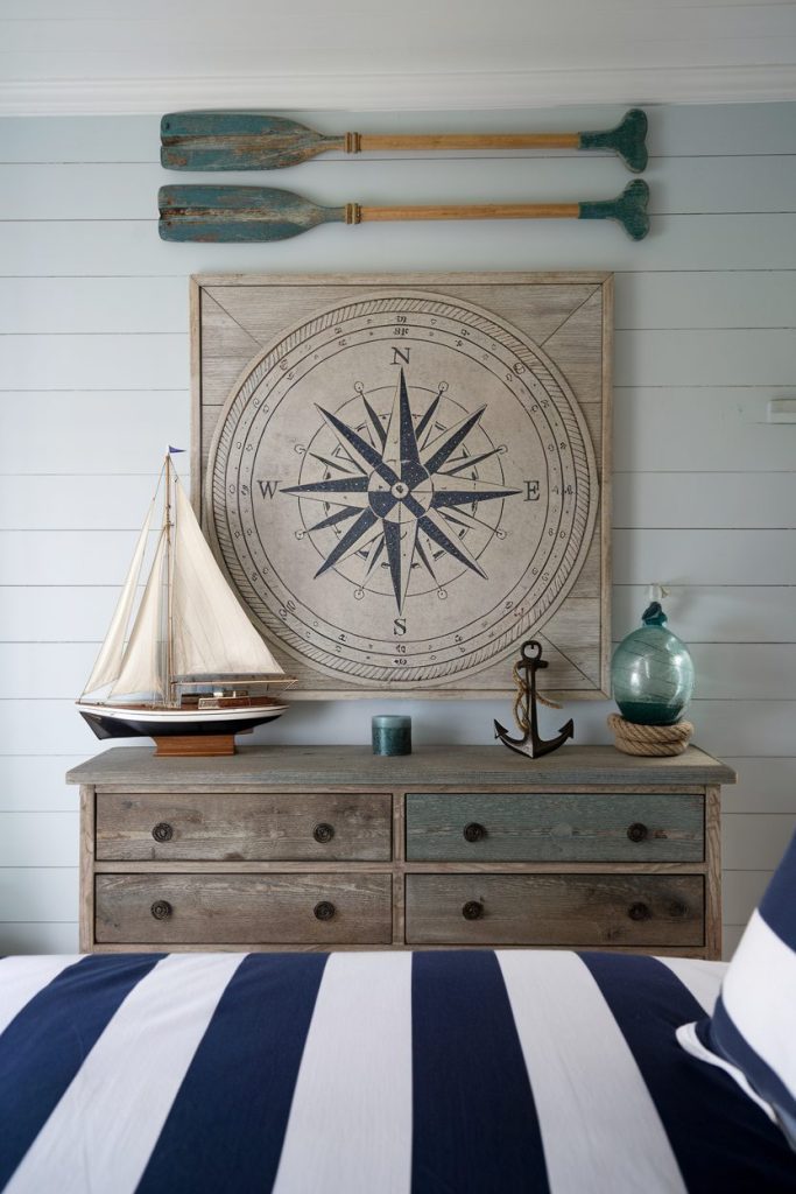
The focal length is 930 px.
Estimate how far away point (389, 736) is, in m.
2.330
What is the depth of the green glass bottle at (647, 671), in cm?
229.9
